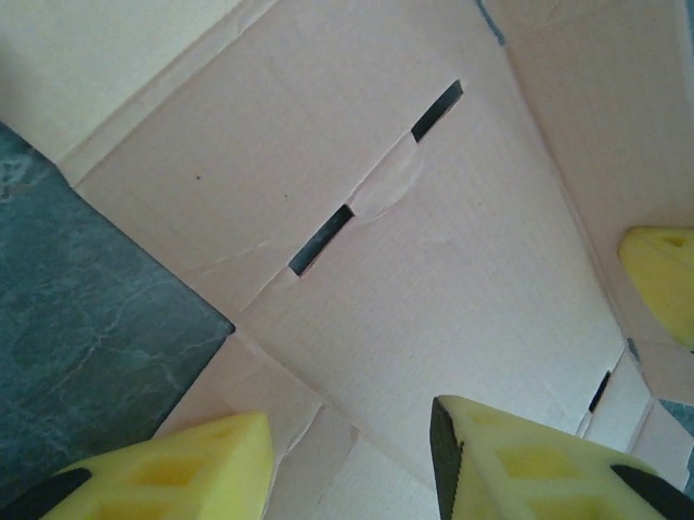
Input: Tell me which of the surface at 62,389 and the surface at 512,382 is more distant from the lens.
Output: The surface at 512,382.
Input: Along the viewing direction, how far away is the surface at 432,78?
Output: 11.7 cm.
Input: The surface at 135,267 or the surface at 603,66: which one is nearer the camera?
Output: The surface at 135,267.
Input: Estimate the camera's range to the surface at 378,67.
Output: 10.9 cm.
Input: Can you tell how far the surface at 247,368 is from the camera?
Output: 9.6 cm.
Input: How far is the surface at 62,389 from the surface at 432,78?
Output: 11.3 cm.
